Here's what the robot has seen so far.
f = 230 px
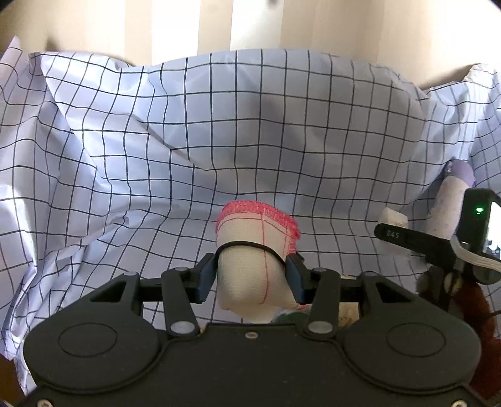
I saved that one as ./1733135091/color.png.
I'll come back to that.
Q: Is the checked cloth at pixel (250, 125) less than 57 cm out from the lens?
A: Yes.
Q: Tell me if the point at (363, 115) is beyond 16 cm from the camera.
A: Yes.
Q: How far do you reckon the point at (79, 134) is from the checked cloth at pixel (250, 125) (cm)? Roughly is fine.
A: approx 25 cm
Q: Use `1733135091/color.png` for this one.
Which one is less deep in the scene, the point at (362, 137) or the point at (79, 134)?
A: The point at (79, 134) is the nearer one.
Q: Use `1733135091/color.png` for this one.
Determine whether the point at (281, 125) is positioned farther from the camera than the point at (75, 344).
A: Yes.
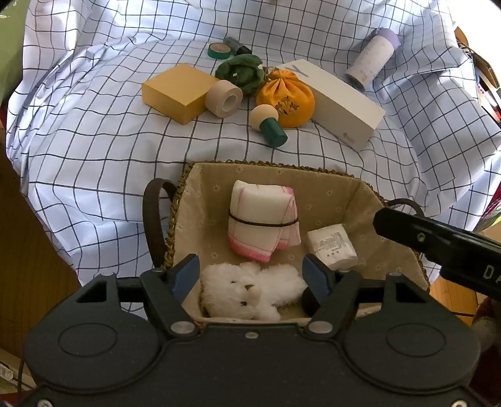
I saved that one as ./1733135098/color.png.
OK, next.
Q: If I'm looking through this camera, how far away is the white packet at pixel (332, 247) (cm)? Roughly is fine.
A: I'd say 26 cm.
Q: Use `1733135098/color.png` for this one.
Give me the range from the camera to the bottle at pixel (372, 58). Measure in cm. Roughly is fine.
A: I'd estimate 39 cm.
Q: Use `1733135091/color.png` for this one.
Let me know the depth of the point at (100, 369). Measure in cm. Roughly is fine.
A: Roughly 4 cm.
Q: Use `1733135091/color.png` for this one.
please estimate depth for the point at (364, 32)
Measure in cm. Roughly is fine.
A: Somewhere near 28 cm.
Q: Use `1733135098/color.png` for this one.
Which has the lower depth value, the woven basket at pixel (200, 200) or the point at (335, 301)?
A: Going with the point at (335, 301).
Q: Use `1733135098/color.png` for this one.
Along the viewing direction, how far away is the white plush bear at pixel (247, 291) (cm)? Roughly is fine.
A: 19 cm.
